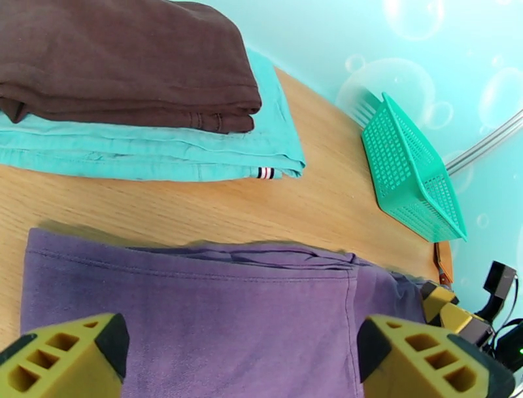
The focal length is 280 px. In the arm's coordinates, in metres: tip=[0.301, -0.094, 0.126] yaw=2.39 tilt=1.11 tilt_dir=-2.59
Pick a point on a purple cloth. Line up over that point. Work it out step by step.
Purple cloth: at (253, 321)
Going straight down, the gripper lands at: (170, 341)
Gap right in the picture ≈ 0.069 m
Gap up in the picture ≈ 0.024 m
Picture right, in the arm's axes = (cos(yaw), sin(yaw)) = (cos(2.39), sin(2.39)) = (-0.731, 0.683)
Picture up, in the arm's axes = (-sin(yaw), cos(yaw)) = (-0.683, -0.731)
Move = gap right · picture right + gap up · picture up = 0.069 · (-0.731, 0.683) + 0.024 · (-0.683, -0.731) = (-0.067, 0.030) m
Goal = tip + move = (0.301, -0.094) + (-0.067, 0.030) = (0.234, -0.064) m
Length of the move = √((-0.067)² + 0.030²) = 0.073 m
Lined up to begin with (within 0.02 m)? 0.073 ≥ 0.02, so no
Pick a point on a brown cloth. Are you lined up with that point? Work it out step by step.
Brown cloth: at (134, 63)
Going straight down, the gripper lands at: (170, 341)
Gap right in the picture ≈ -0.086 m
Gap up in the picture ≈ 0.209 m
Picture right, in the arm's axes = (cos(yaw), sin(yaw)) = (cos(2.39), sin(2.39)) = (-0.731, 0.683)
Picture up, in the arm's axes = (-sin(yaw), cos(yaw)) = (-0.683, -0.731)
Move = gap right · picture right + gap up · picture up = -0.086 · (-0.731, 0.683) + 0.209 · (-0.683, -0.731) = (-0.080, -0.212) m
Goal = tip + move = (0.301, -0.094) + (-0.080, -0.212) = (0.221, -0.306) m
Length of the move = √((-0.080)² + (-0.212)²) = 0.227 m
Lined up (within 0.02 m)? 0.227 ≥ 0.02, so no
